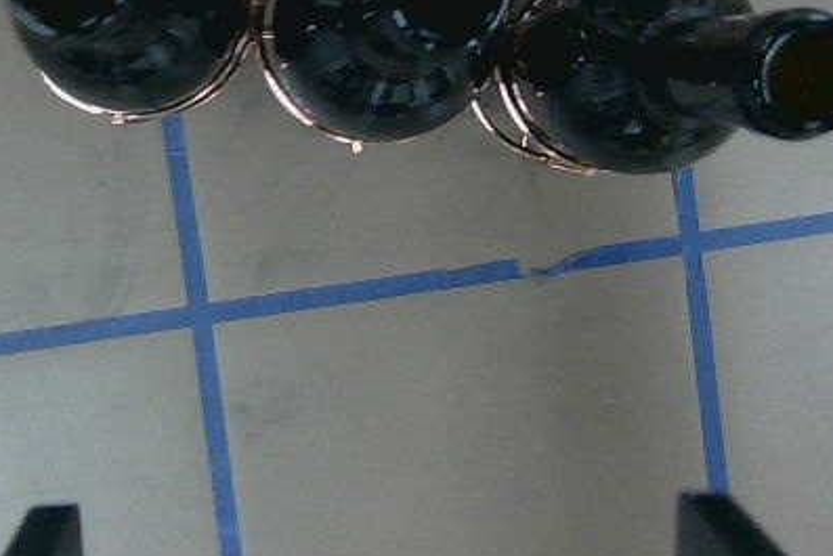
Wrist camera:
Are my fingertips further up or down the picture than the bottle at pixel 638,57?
down
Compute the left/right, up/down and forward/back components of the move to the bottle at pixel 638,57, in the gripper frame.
right: 0.085m; up: 0.077m; forward: 0.125m
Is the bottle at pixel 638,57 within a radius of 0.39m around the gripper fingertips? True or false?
true
